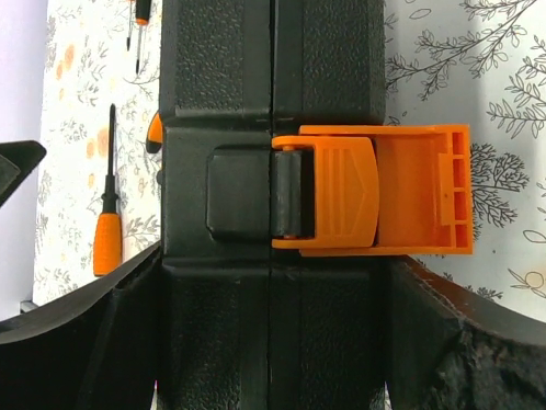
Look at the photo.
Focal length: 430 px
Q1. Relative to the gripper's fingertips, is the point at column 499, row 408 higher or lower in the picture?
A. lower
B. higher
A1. A

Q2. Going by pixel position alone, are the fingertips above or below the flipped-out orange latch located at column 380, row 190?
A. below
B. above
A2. A

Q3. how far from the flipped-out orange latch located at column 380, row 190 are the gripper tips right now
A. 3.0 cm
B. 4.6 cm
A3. B

